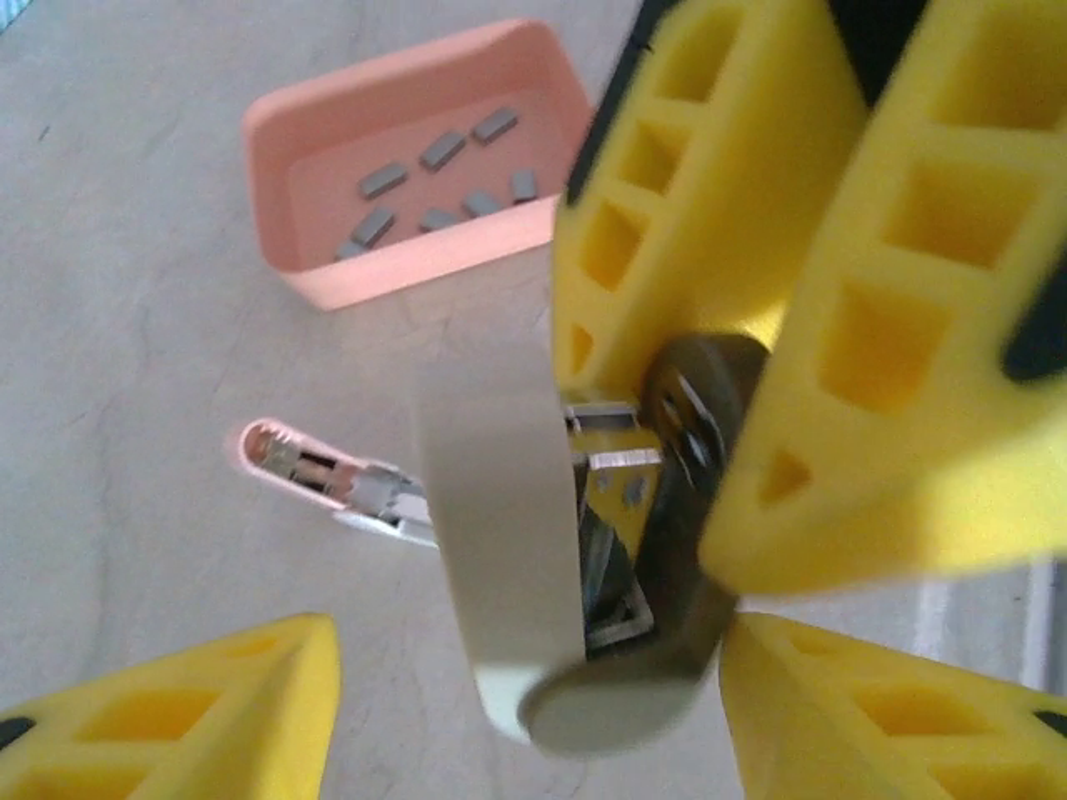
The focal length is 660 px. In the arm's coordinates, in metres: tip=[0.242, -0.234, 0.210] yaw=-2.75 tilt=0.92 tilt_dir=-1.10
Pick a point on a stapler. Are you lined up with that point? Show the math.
Stapler: at (500, 535)
Spot straight below the gripper: (529, 649)
Error right in the picture: about 0.000 m
Error up in the picture: about 0.009 m
Picture right, in the arm's axes = (cos(yaw), sin(yaw)) = (cos(-2.75), sin(-2.75)) = (-0.924, -0.382)
Picture up, in the arm's axes = (-sin(yaw), cos(yaw)) = (0.382, -0.924)
Move = error right * picture right + error up * picture up = 0.000 * (-0.924, -0.382) + 0.009 * (0.382, -0.924) = (0.003, -0.008) m
New position = tip + move = (0.242, -0.234) + (0.003, -0.008) = (0.245, -0.242) m
Distance to move = sqrt(0.003^2 + (-0.008)^2) = 0.009 m
Lined up (within 0.02 m)? 0.009 < 0.02, so yes
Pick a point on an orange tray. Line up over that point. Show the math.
Orange tray: at (417, 275)
Spot straight below the gripper: (529, 649)
Error right in the picture: about -0.075 m
Error up in the picture: about 0.203 m
Picture right, in the arm's axes = (cos(yaw), sin(yaw)) = (cos(-2.75), sin(-2.75)) = (-0.924, -0.382)
Picture up, in the arm's axes = (-sin(yaw), cos(yaw)) = (0.382, -0.924)
Move = error right * picture right + error up * picture up = -0.075 * (-0.924, -0.382) + 0.203 * (0.382, -0.924) = (0.147, -0.159) m
New position = tip + move = (0.242, -0.234) + (0.147, -0.159) = (0.389, -0.393) m
Distance to move = sqrt(0.147^2 + (-0.159)^2) = 0.217 m
Lined up before moving (within 0.02 m)? 0.217 >= 0.02, so no
